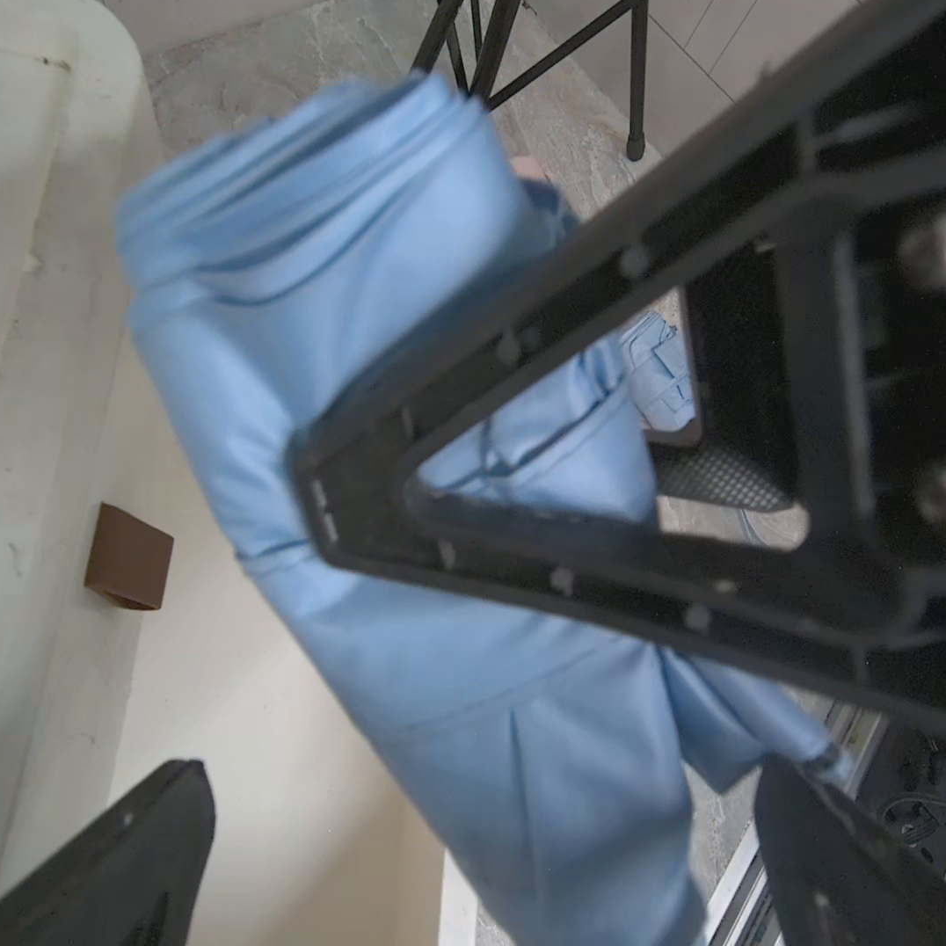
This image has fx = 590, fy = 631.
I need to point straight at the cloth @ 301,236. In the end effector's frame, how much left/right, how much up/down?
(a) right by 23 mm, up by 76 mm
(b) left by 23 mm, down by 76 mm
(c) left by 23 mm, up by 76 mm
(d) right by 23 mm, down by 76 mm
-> c
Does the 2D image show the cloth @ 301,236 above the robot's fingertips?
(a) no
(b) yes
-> b
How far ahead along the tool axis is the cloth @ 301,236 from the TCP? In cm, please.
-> 1.5 cm
